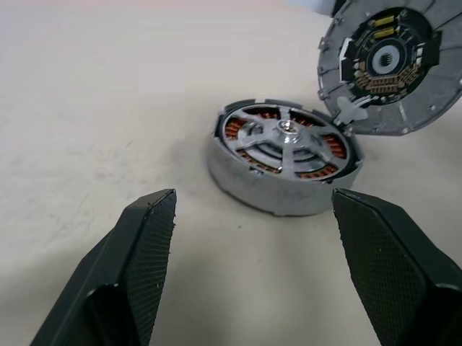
Edge to edge, the round motor housing seen at (279, 156) spans 0.090 metres.
